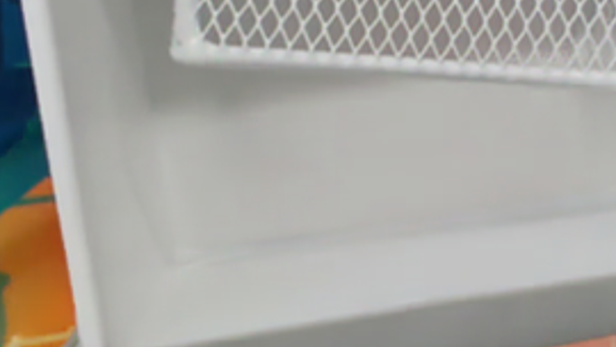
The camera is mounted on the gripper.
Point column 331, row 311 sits 22.5 cm from the camera.
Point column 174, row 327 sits 22.0 cm from the camera.
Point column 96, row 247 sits 22.9 cm from the camera.
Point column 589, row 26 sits 24.2 cm from the camera.
